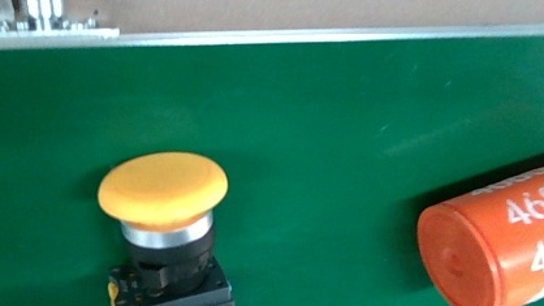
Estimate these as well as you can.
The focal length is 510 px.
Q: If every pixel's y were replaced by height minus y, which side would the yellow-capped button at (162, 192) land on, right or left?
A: left
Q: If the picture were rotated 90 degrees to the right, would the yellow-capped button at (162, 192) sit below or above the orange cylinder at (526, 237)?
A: above
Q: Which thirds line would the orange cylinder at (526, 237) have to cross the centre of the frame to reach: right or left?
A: left
